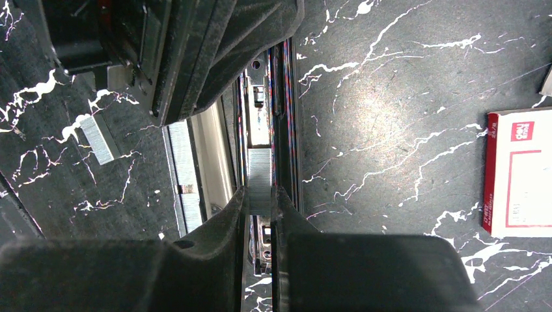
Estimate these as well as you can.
Horizontally, the white-and-red box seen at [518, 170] is offset from the gripper to the right.
